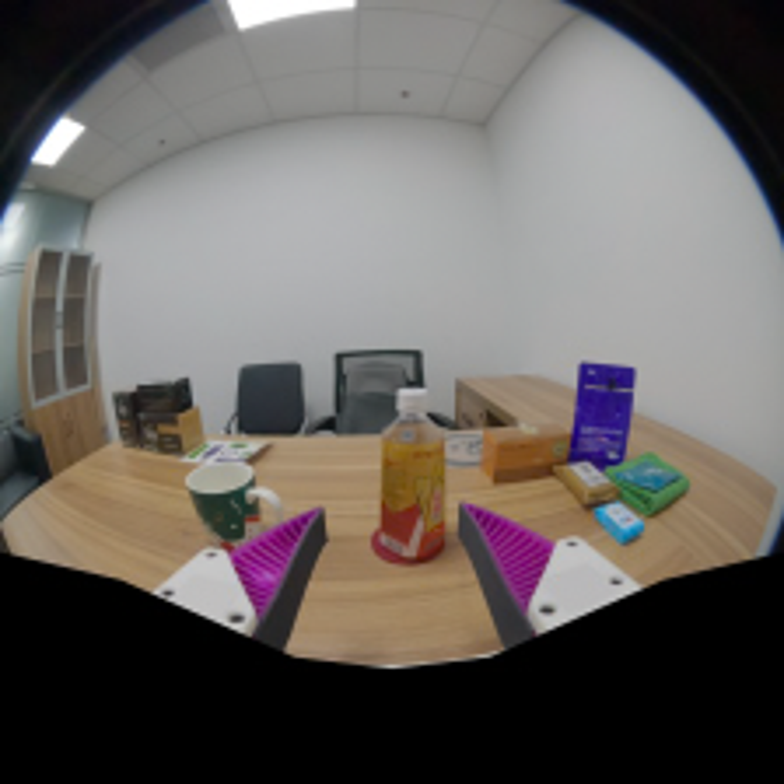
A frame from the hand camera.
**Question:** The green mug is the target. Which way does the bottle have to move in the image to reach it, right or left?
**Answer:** Left.

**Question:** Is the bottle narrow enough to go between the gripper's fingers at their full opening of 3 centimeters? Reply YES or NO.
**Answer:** NO.

